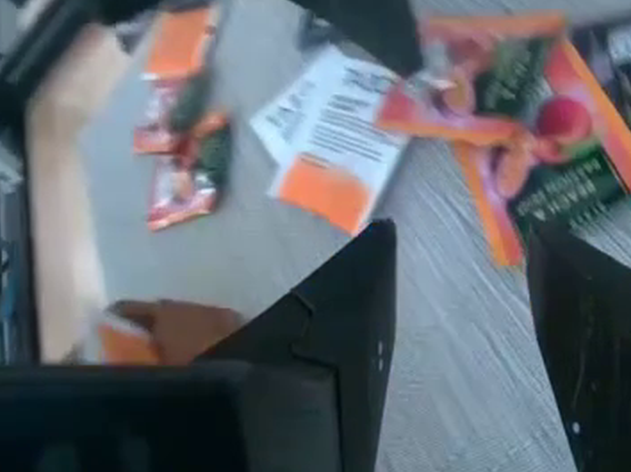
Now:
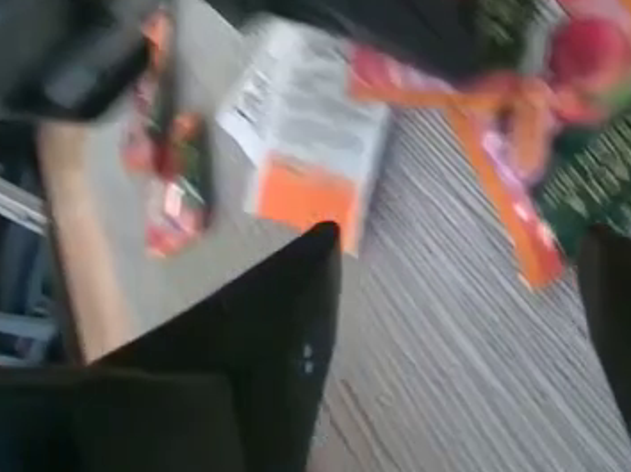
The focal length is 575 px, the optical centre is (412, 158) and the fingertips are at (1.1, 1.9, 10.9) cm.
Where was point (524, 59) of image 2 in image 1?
[520, 117]
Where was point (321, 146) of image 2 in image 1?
[347, 154]
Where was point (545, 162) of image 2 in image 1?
[521, 185]
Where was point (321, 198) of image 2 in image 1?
[343, 192]
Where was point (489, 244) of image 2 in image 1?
[468, 239]
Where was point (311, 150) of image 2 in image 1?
[338, 155]
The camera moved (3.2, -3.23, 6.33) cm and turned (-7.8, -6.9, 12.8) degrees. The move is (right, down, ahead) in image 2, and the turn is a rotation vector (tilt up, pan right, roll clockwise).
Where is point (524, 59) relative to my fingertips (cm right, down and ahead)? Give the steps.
Same point in image 1: (520, 117)
Lens distortion: small
Corrected for the turn = (520, 117) rotated by (7.8, 6.9, -12.8) degrees = (575, 3)
Parallax in y = 3 − 59 = -56 px
Pixels from centre = 3 − 158 = -155 px
Depth = (focal length × move down − pixels from centre × move ahead) ÷ parallax = (575 × (-3.23) − (-155) × 6.33) ÷ (-56) = (-1857.25 − (-981.15)) ÷ (-56) = -876.1 ÷ (-56) = 15.6 cm
Right of the camera = (x − centre x) × depth ÷ focal length = (524 − 412) × 15.6 ÷ 575 = 3.0 cm
Down from the camera = (y − centre y) × depth ÷ focal length = (59 − 158) × 15.6 ÷ 575 = -2.7 cm
Offset = (right, down, depth) − fingertips = (3.0, -2.7, 15.6) − (1.1, 1.9, 10.9) = (1.9, -4.6, 4.7) cm
Between the fingers? no
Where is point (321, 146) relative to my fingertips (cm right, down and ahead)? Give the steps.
Same point in image 1: (347, 154)
Lens distortion: small
Corrected for the turn = (347, 154) rotated by (7.8, 6.9, -12.8) degrees = (408, 83)
Parallax in x = 408 − 321 = 87 px
Pixels from centre = 408 − 412 = -4 px
Depth = (focal length × move right − pixels from centre × move ahead) ÷ parallax = (575 × 3.2 − (-4) × 6.33) ÷ 87 = (1840 − (-25.32)) ÷ 87 = 1865.32 ÷ 87 = 21.4 cm
Right of the camera = (x − centre x) × depth ÷ focal length = (321 − 412) × 21.4 ÷ 575 = -3.4 cm
Down from the camera = (y − centre y) × depth ÷ focal length = (146 − 158) × 21.4 ÷ 575 = -0.4 cm
Offset = (right, down, depth) − fingertips = (-3.4, -0.4, 21.4) − (1.1, 1.9, 10.9) = (-4.5, -2.3, 10.5) cm
Between the fingers? no
